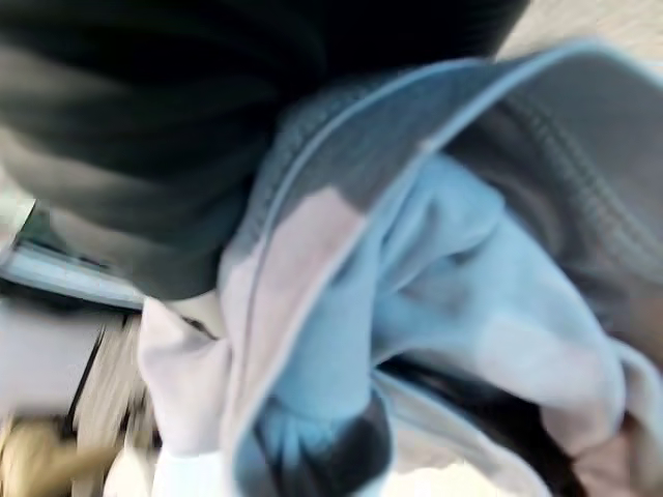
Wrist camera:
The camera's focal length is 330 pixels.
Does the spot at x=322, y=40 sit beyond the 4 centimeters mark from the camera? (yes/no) yes
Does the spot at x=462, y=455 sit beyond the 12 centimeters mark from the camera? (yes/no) no
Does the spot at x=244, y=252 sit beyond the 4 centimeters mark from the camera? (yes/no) yes
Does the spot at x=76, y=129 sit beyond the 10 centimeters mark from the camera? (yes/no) no
